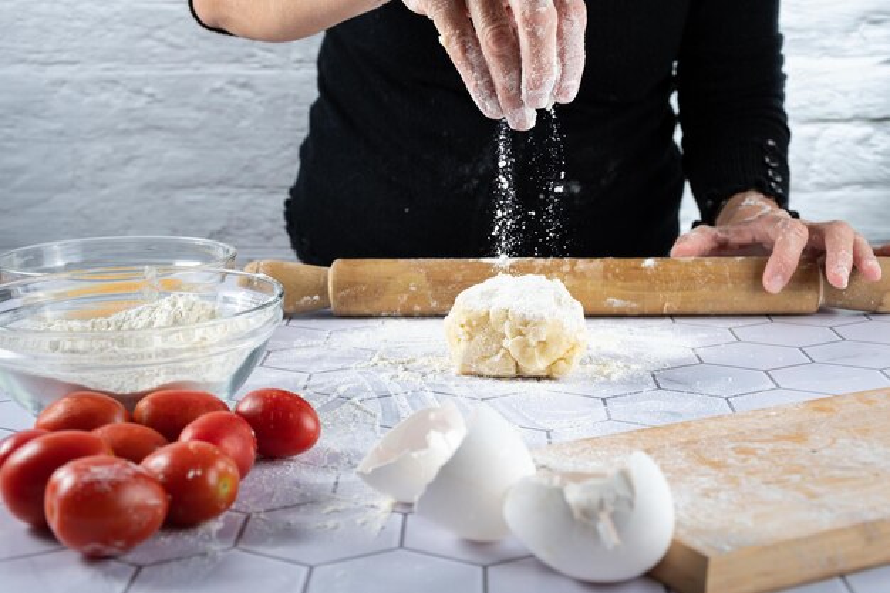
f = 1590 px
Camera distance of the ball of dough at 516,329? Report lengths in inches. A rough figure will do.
The ball of dough at 516,329 sits about 31 inches away.
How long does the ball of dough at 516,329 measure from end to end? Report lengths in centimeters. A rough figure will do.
I make the ball of dough at 516,329 about 7 centimeters.
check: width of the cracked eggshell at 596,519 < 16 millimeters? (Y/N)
N
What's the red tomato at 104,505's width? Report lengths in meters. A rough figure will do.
I'd put it at 0.04 meters.
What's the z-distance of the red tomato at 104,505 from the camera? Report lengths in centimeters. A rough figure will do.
56 centimeters from the camera.
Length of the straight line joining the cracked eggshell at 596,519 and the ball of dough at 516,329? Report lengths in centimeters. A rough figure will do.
The distance is about 23 centimeters.
